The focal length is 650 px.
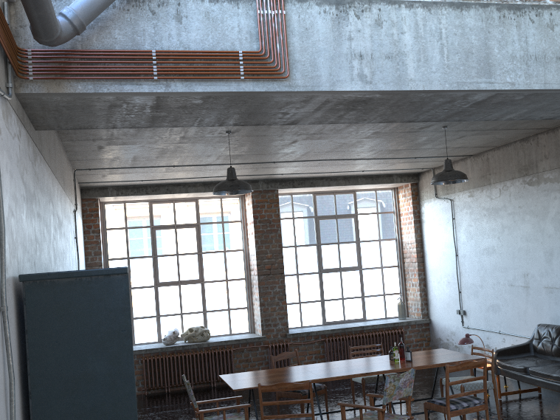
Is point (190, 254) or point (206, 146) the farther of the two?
point (190, 254)

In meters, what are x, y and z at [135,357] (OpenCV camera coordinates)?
(-2.69, 2.75, 12.15)

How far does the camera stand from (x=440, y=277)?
1305cm

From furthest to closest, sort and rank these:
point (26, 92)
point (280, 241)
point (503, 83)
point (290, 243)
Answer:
point (290, 243)
point (280, 241)
point (503, 83)
point (26, 92)

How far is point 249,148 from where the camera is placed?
30.7 ft

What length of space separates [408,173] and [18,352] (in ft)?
36.2

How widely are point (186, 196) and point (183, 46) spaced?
8873 millimetres

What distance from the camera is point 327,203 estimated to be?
558 inches

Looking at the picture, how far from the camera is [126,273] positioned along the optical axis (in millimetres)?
3635

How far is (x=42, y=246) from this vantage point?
5.08 meters

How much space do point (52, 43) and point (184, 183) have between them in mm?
8756

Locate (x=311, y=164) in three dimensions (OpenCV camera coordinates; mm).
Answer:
(554, -782, 11429)

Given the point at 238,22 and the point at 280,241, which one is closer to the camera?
the point at 238,22

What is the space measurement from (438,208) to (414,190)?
974 mm

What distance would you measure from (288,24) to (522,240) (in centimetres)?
714

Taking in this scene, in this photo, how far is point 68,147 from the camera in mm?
8301

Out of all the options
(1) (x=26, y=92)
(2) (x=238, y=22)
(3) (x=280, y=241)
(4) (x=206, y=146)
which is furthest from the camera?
(3) (x=280, y=241)

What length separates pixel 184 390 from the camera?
39.9 feet

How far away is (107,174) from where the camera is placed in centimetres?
1077

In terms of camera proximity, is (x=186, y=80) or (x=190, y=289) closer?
(x=186, y=80)

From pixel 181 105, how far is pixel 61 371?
2.08 metres

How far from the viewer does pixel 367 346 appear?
31.7 ft

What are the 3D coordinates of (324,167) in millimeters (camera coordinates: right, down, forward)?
(799, -769, 11823)
